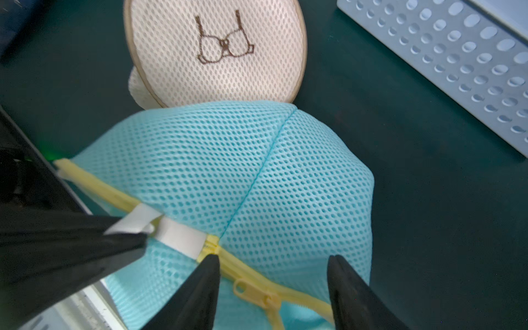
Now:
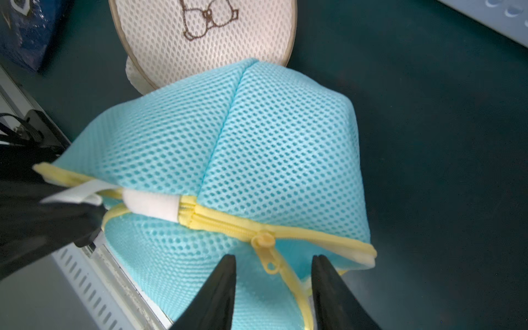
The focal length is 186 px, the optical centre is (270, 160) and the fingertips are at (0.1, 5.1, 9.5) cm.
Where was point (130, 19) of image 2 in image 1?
[144, 34]
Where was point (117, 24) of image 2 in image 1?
[129, 37]
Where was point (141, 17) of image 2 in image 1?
[156, 34]
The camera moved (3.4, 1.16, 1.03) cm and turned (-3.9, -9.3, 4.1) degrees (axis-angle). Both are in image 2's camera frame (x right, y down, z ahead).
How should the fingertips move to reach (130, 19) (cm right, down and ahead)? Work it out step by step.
Match in image 1: (144, 34)
Lens distortion: small
Corrected for the turn = (144, 34) rotated by (3.9, 9.3, -4.1) degrees = (171, 36)
Disparity in x = 171 - 130 = 41 px
Pixels from centre = 171 - 270 = -99 px
Depth = (focal length × move right - pixels from centre × move ahead) / disparity = (186 × 3.4 - (-99) × 1.03) / 41 = (632.4 - (-101.97)) / 41 = 734.37 / 41 = 17.9 cm
Right of the camera ≈ -13.7 cm
Down from the camera ≈ -12.7 cm
From the fingertips = (right, down, depth) - fingertips = (-13.7, -12.7, 17.9) - (0.1, 5.1, 9.5) = (-13.8, -17.8, 8.4) cm
If I closed now, would that point be between the fingertips? no
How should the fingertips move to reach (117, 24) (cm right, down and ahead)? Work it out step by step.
Match in image 1: (129, 37)
Lens distortion: small
Corrected for the turn = (129, 37) rotated by (3.9, 9.3, -4.1) degrees = (159, 41)
Disparity in x = 159 - 117 = 42 px
Pixels from centre = 159 - 270 = -111 px
Depth = (focal length × move right - pixels from centre × move ahead) / disparity = (186 × 3.4 - (-111) × 1.03) / 42 = (632.4 - (-114.33)) / 42 = 746.73 / 42 = 17.8 cm
Right of the camera ≈ -14.8 cm
Down from the camera ≈ -12.1 cm
From the fingertips = (right, down, depth) - fingertips = (-14.8, -12.1, 17.8) - (0.1, 5.1, 9.5) = (-14.9, -17.2, 8.3) cm
If I closed now, would that point be between the fingertips? no
